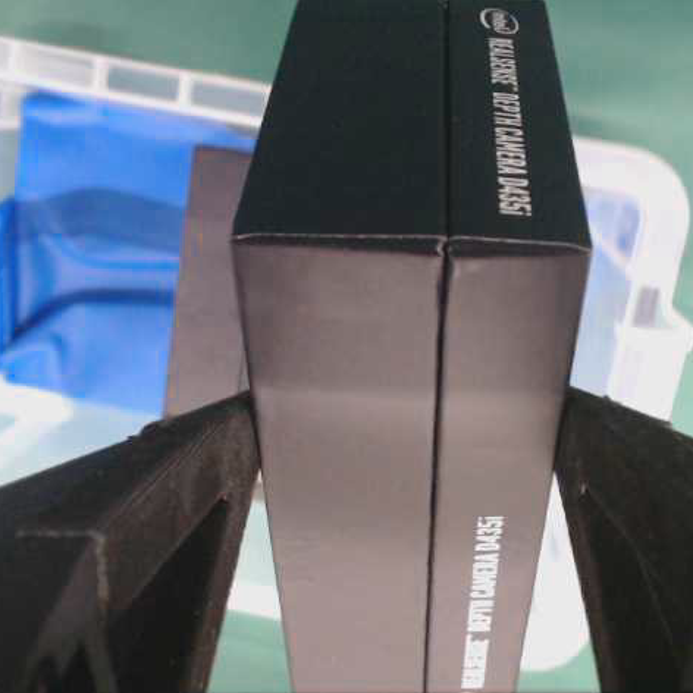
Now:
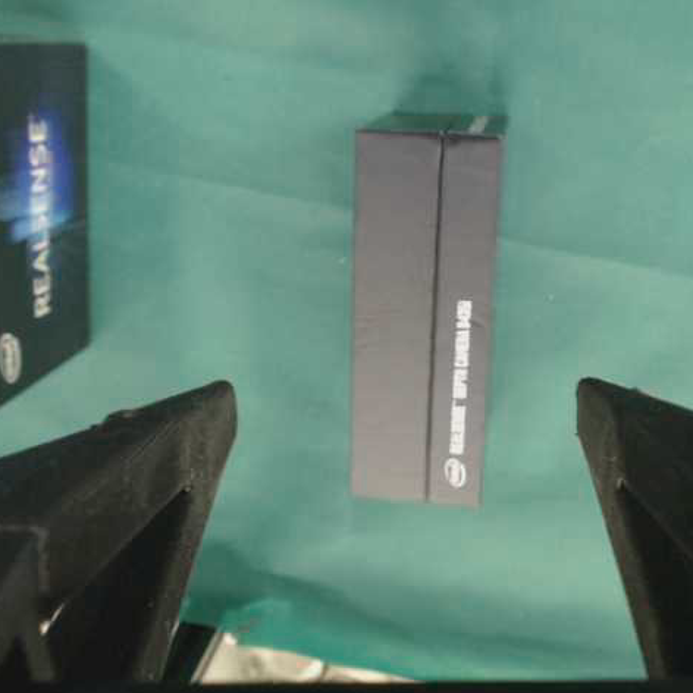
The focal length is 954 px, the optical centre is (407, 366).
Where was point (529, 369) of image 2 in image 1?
out of view
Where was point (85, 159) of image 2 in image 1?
hidden
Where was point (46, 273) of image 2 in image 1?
hidden
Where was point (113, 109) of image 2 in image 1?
hidden
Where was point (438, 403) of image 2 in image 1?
out of view
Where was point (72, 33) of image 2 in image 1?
hidden
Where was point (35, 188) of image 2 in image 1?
hidden
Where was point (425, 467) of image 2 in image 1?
out of view
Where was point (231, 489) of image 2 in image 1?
out of view
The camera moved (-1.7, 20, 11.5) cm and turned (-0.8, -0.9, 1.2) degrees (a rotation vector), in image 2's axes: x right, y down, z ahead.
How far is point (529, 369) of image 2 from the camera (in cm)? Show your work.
In image 1: out of view, so can't triangulate
Depth by eye ≈ 45.0 cm
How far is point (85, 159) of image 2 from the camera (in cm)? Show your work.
In image 1: hidden, so can't triangulate
Depth by eye ≈ 43.1 cm
